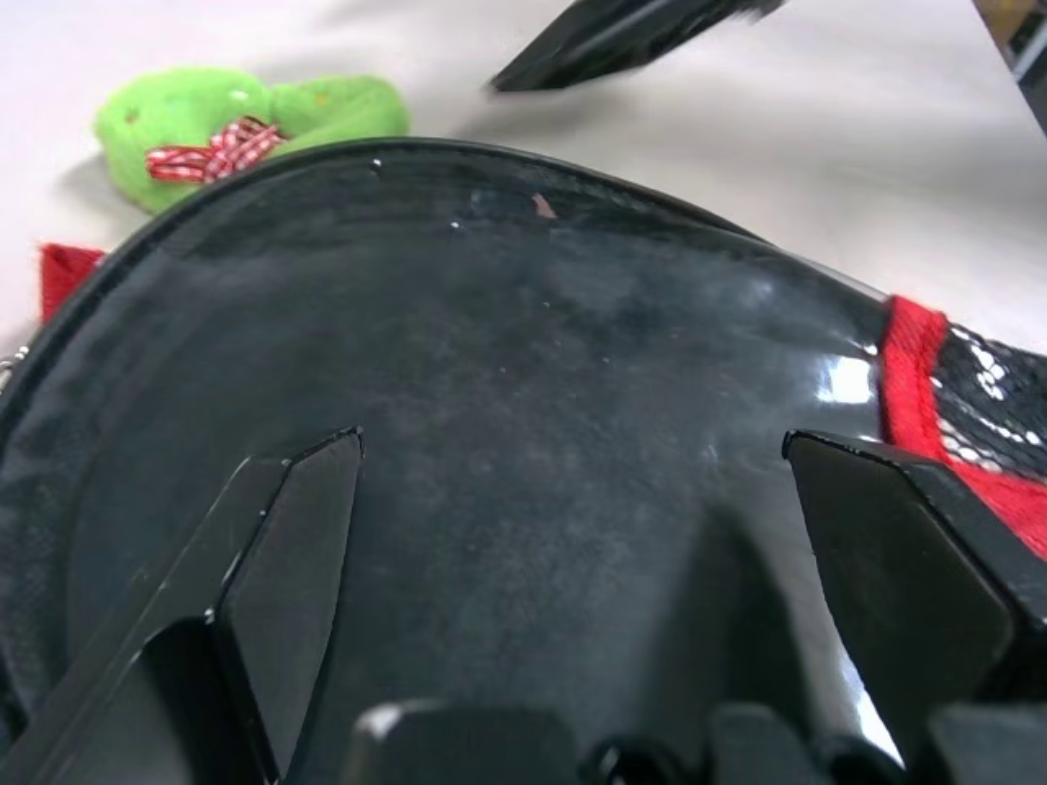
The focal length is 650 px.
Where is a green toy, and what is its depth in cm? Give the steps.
Pixel: (184, 105)
Edge pixels: (106, 158), (363, 77)
Apparent span = √((363 − 106)² + (158 − 77)²) = 269 px
Real span ≈ 7.9 cm
Distance from the camera = focal length × real span / apparent span = 650 × 7.9 / 269 = 19.1 cm
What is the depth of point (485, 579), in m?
0.10
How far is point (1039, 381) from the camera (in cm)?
14.0
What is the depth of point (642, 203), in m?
0.16
